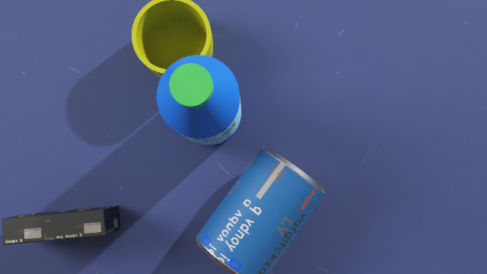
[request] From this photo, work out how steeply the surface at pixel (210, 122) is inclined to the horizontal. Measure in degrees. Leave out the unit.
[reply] 61
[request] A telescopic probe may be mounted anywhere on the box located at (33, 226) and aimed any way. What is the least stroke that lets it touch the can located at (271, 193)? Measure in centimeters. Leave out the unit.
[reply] 7.9
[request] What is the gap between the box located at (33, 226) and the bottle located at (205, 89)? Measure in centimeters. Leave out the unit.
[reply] 9.7
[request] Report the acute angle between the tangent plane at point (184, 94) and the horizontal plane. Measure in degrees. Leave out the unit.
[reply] 0
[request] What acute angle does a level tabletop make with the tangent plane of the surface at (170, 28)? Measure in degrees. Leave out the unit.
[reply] 0
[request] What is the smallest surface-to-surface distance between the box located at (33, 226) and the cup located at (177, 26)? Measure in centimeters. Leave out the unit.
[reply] 13.4
